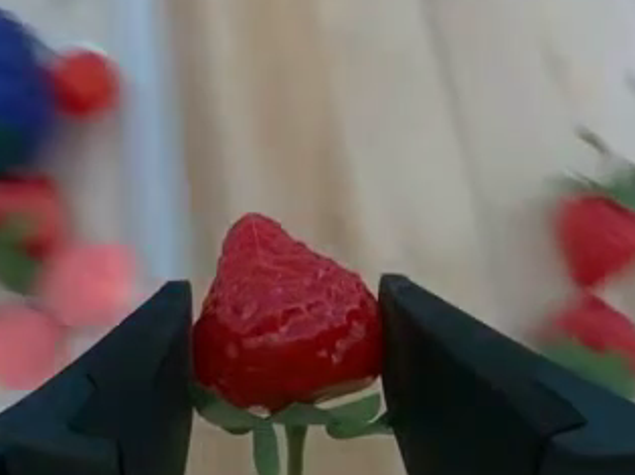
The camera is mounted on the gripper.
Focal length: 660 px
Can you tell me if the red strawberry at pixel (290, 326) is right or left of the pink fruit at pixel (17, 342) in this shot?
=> Right
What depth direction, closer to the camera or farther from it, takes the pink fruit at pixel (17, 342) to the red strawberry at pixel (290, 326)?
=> Closer
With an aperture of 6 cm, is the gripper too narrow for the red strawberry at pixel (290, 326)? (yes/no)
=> No
